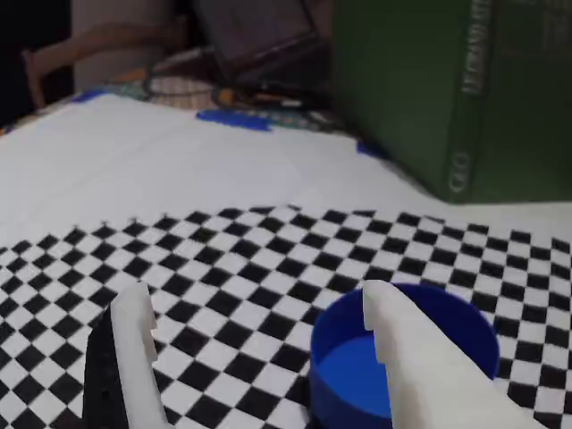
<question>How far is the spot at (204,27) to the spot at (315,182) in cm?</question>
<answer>38.5</answer>
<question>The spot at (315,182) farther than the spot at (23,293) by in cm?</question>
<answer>17.1</answer>
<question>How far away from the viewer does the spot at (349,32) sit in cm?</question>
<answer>56.4</answer>
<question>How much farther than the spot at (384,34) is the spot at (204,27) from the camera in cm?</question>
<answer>21.0</answer>
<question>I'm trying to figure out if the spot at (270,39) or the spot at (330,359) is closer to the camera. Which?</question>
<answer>spot at (330,359)</answer>
